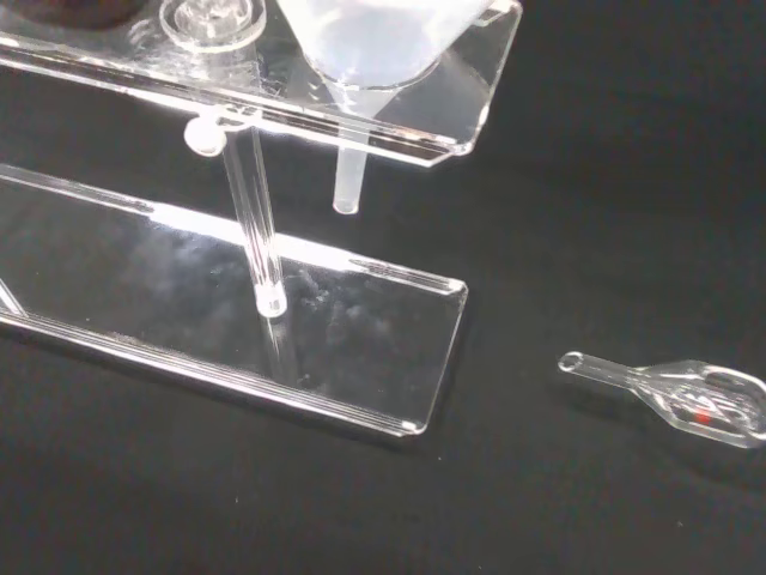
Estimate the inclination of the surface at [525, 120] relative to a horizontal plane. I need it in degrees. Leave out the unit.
0
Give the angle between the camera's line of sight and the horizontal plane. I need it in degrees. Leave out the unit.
55
